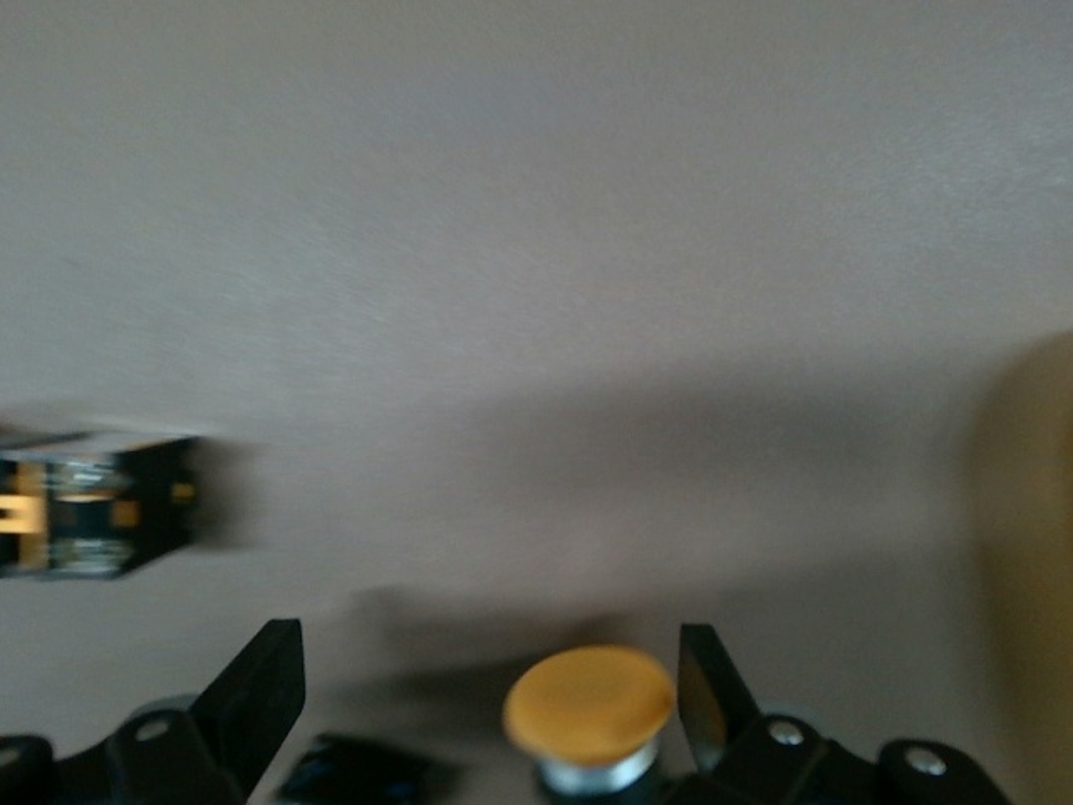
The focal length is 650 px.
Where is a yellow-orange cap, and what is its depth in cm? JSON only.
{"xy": [587, 705], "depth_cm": 15.0}
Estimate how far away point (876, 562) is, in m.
0.166
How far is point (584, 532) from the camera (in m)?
0.172
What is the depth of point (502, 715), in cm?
17.7
